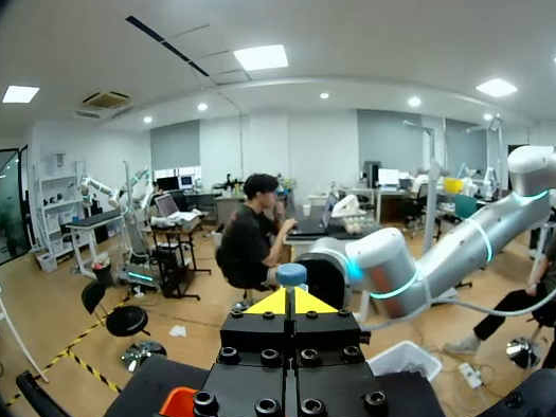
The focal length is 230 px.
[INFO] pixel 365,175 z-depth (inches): 188.1
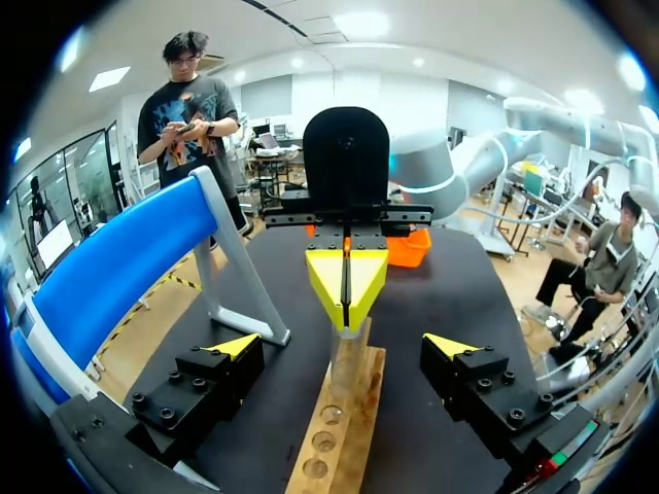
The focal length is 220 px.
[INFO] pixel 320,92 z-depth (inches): 162.8
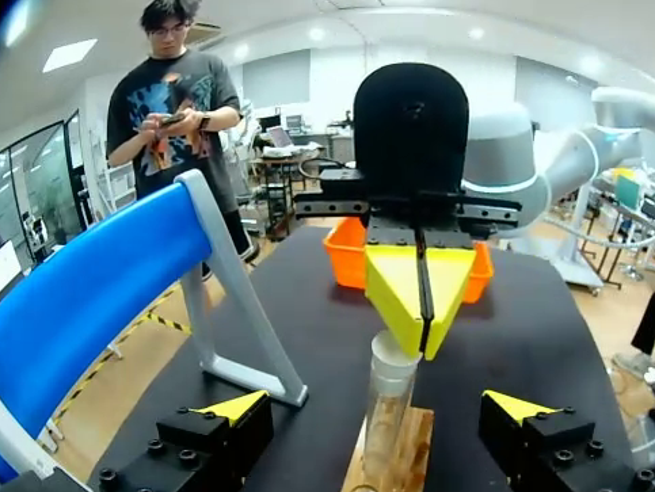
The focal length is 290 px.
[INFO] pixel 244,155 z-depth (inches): 111.8
